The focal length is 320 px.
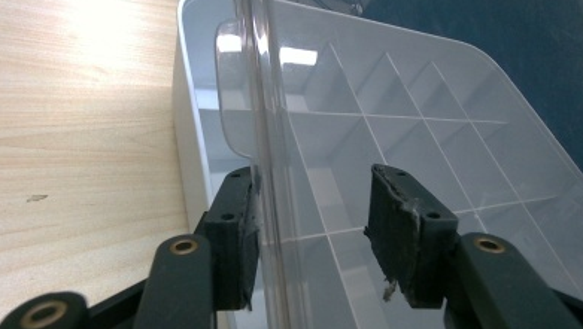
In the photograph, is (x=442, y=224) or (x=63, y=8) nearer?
(x=442, y=224)

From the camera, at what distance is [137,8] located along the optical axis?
274mm

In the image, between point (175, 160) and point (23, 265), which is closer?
point (23, 265)

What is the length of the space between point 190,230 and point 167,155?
0.06 metres

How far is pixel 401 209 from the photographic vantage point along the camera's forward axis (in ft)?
0.26

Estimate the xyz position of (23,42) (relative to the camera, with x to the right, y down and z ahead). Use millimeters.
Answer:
(-180, -82, 215)

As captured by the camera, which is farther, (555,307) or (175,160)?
(175,160)

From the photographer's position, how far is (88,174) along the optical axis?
0.19 m

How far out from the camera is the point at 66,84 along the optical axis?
0.696ft

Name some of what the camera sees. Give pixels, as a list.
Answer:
- transparent plastic lid [267, 139]

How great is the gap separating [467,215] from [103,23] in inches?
12.32

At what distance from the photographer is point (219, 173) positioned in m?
0.22

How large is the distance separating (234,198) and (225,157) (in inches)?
5.79

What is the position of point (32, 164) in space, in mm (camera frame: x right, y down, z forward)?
(-145, 0, 179)

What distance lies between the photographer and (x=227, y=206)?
0.08 metres

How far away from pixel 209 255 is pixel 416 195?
52 millimetres

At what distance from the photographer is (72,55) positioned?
0.23 meters

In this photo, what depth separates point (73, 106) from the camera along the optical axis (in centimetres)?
20.7
